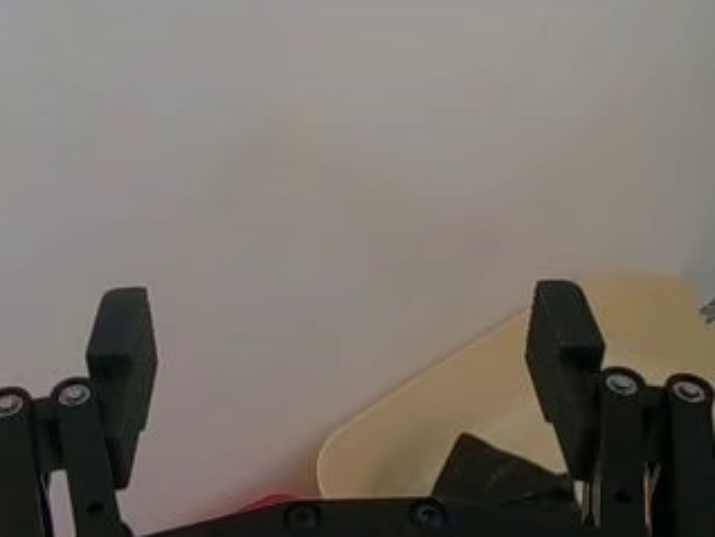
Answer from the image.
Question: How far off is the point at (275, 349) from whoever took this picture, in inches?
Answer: 18.3in

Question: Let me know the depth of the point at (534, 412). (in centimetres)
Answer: 64.3cm

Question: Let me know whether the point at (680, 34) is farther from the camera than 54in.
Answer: no

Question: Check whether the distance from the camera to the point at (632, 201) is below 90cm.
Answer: yes

